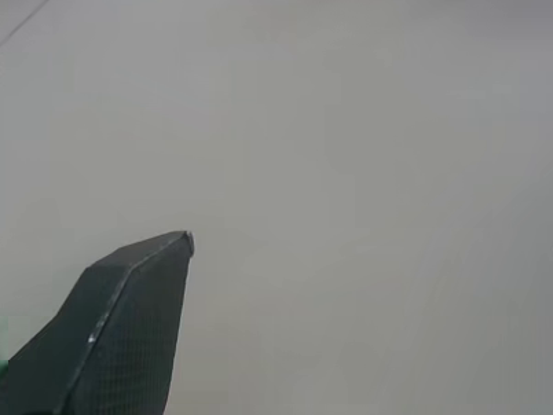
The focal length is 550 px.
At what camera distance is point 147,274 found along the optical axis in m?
0.08

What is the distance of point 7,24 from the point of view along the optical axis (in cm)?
36.2

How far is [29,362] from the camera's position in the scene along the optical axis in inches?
2.47

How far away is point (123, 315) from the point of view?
70 mm

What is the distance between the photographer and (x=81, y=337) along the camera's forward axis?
64 millimetres

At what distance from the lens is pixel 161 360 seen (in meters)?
0.08

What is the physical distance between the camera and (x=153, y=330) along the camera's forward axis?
8.0 cm

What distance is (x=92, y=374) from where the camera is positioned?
62 millimetres

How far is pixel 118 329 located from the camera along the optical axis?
0.07m
